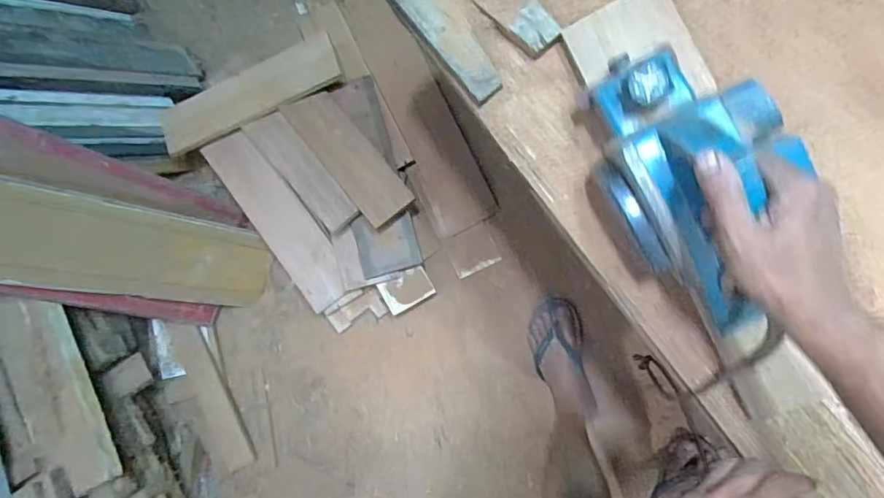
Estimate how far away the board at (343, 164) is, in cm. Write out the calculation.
Endpoints: (303, 99), (397, 215)
True size ≈ 31.9 cm
Size in pixels = √((397 - 303)² + (215 - 99)²) = 149 px
Focal length ≈ 530 px
Depth = focal length × true size / size in pixels = 530 × 31.9 / 149 = 113.5 cm
